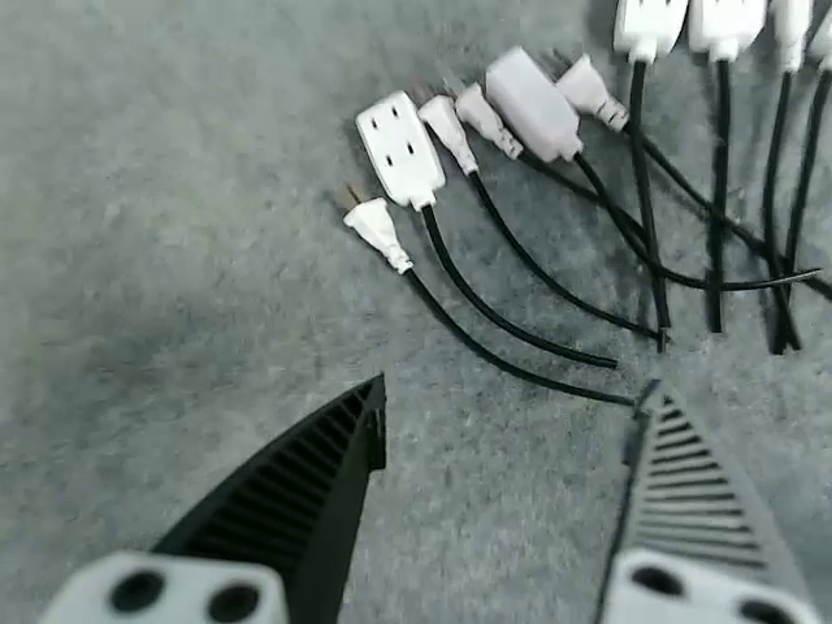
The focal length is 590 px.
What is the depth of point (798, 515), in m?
0.252
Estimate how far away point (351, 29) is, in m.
0.321
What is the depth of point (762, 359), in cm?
26.1
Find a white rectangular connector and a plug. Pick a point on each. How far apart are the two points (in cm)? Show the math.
White rectangular connector: pixel (521, 90), depth: about 27.2 cm
Plug: pixel (368, 217), depth: about 28.7 cm
Difference in the image plane: about 9.1 cm
Depth difference = 28.7 - 27.2 = 1.5 cm
Total distance = sqrt(difference in the image plane^2 + depth difference^2) = sqrt(9.1^2 + 1.5^2) = 9.2 cm
